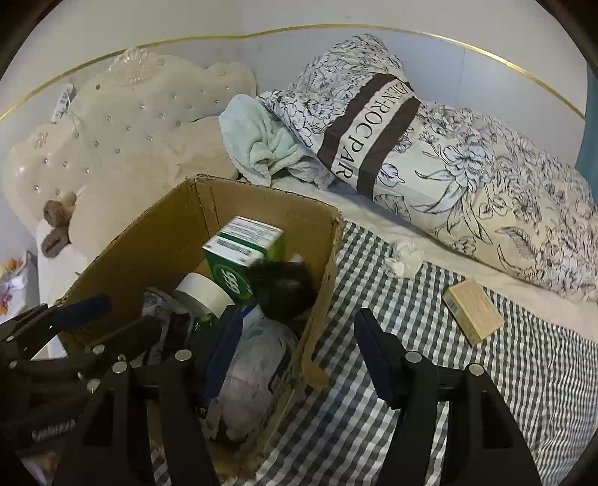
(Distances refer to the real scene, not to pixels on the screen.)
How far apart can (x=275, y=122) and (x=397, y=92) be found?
1.079 feet

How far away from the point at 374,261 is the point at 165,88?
126.1 centimetres

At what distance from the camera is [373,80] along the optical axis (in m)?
0.397

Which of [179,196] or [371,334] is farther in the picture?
[179,196]

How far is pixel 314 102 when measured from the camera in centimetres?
46.6

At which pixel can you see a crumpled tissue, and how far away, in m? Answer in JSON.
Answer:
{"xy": [404, 258], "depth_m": 0.350}

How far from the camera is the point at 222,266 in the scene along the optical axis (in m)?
0.275

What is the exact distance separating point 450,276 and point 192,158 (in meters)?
0.614

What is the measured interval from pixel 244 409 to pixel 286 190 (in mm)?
508

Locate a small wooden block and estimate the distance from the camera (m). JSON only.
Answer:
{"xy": [472, 310], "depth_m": 0.273}

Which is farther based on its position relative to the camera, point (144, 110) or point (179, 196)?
point (144, 110)

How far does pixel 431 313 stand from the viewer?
30.8cm

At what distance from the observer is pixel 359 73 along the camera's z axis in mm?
434

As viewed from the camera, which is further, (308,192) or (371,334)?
(308,192)

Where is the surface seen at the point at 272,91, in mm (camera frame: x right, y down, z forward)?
(-75, -441, 524)

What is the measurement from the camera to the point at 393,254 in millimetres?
370

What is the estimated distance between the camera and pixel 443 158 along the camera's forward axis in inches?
13.69

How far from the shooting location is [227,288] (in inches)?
11.88

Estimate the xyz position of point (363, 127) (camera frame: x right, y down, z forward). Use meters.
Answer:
(0.124, -0.238, 0.387)
